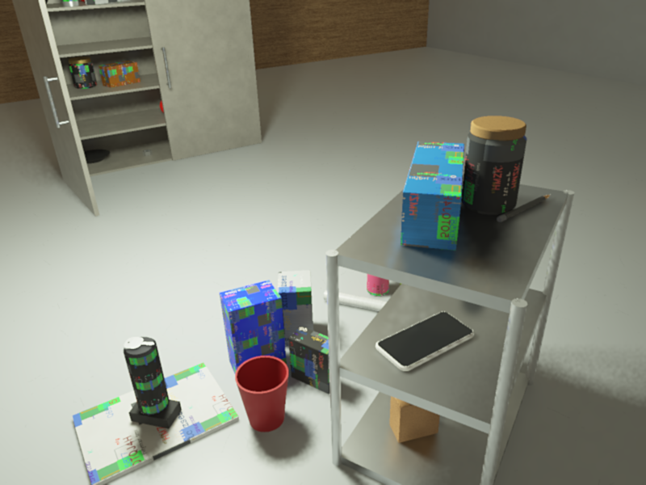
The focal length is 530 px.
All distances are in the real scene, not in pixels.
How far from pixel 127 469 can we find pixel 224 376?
246mm

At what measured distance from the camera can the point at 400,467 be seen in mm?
817

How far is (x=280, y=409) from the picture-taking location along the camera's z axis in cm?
89.3

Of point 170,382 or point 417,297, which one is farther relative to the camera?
point 170,382

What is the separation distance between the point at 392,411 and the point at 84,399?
0.574m

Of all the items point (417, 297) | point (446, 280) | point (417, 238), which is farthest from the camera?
point (417, 297)

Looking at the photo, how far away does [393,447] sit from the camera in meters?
0.851

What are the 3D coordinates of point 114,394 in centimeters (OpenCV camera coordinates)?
(-39.5, 28.7, 99.8)

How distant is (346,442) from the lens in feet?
2.829

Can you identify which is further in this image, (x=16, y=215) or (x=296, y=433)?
(x=16, y=215)

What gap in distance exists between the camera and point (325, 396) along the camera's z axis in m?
0.976

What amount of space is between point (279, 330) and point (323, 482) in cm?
28.7

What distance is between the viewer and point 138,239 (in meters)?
1.547

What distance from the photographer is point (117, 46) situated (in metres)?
1.938

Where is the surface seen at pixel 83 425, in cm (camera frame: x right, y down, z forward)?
(-41.8, 31.9, 91.9)

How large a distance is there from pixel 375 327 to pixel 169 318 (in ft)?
1.886

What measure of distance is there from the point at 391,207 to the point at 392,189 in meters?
1.057

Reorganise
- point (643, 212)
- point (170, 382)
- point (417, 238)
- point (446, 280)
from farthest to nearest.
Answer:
1. point (643, 212)
2. point (170, 382)
3. point (417, 238)
4. point (446, 280)

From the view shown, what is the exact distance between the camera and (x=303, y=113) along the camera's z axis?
2.723 meters

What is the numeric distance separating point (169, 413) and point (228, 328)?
6.95 inches

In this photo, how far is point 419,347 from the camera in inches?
30.34

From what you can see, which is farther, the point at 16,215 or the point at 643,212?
the point at 16,215
